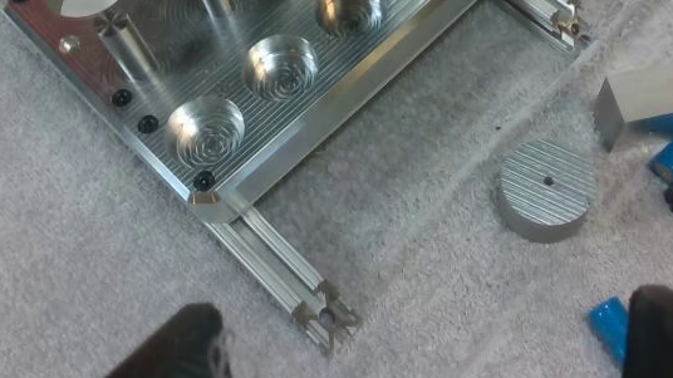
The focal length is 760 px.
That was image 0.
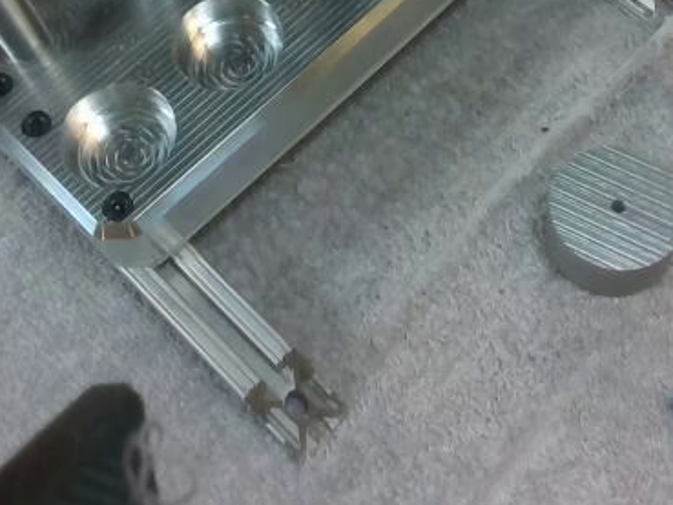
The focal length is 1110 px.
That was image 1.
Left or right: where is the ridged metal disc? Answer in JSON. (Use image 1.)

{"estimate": "right"}

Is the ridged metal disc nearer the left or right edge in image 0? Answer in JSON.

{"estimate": "right"}

